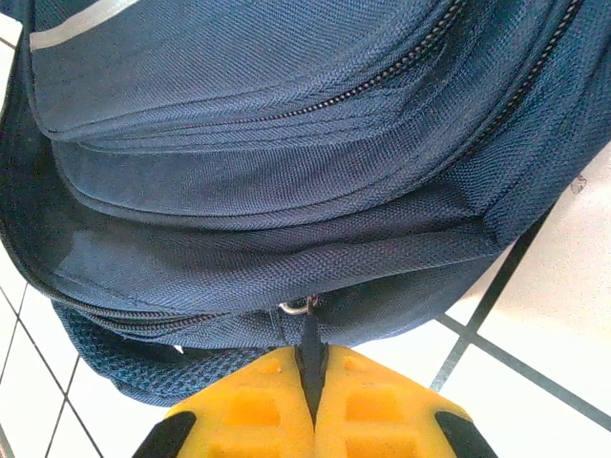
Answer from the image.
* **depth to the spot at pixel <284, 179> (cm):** 12
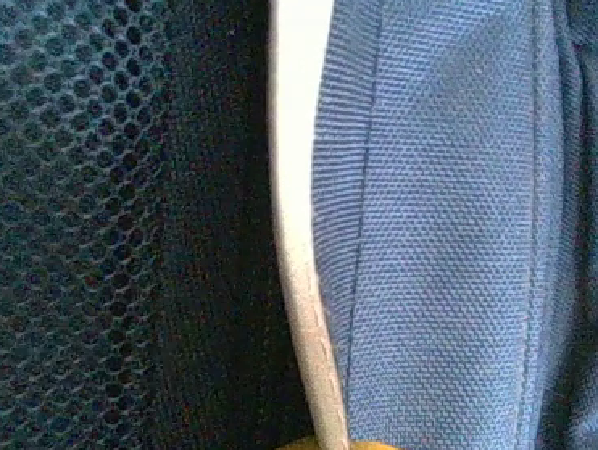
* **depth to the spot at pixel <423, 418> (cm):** 10
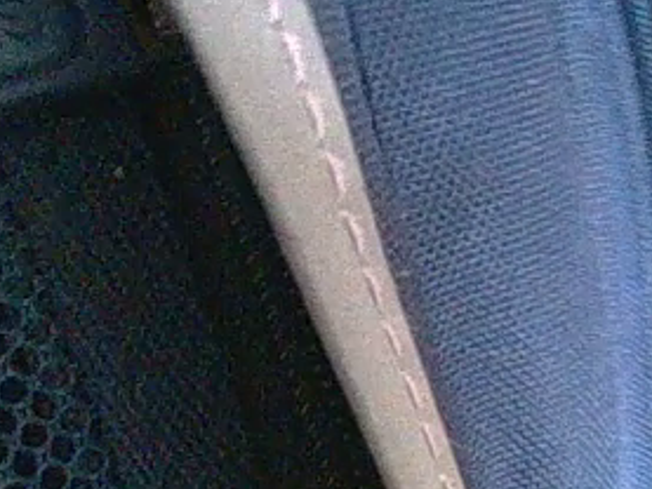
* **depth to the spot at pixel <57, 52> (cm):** 8
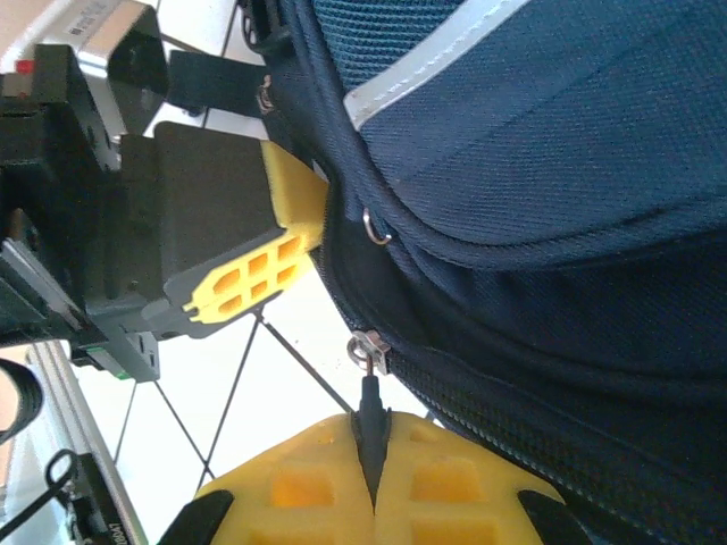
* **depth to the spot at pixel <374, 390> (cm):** 9
